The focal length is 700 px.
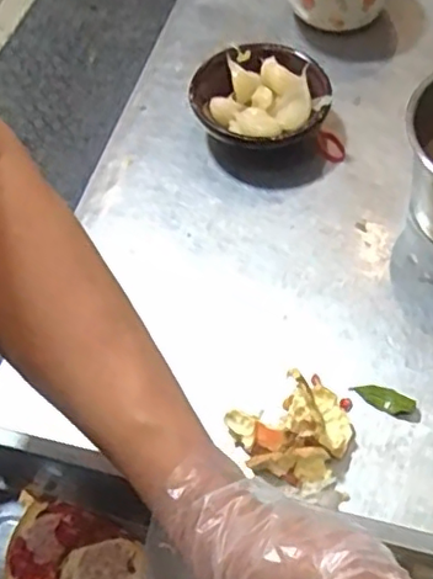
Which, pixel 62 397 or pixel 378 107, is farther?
pixel 378 107

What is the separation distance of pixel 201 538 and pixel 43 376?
111 mm

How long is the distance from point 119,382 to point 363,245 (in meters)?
0.302

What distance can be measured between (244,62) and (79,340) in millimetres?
401

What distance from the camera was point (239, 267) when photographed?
576mm

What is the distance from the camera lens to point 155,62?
2.376 feet

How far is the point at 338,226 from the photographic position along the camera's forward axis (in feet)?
1.940

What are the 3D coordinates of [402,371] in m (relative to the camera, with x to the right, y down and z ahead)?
(0.138, 0.061, 0.502)

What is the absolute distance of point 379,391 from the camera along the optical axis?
492 mm

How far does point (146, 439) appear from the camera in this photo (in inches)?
13.04

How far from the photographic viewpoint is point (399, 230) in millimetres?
582

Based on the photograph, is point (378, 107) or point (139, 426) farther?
point (378, 107)

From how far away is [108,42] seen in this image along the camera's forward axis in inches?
80.21

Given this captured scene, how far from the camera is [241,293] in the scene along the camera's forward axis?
1.839 ft

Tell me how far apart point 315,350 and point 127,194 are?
0.743 feet

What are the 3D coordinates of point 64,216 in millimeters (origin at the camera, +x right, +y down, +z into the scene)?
(-72, -33, 361)

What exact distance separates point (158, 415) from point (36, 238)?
99 millimetres

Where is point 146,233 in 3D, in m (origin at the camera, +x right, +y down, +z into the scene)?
(-0.056, -0.043, 0.611)

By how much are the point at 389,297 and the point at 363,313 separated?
0.024 m

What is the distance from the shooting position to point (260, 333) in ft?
1.759

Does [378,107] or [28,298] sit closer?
[28,298]
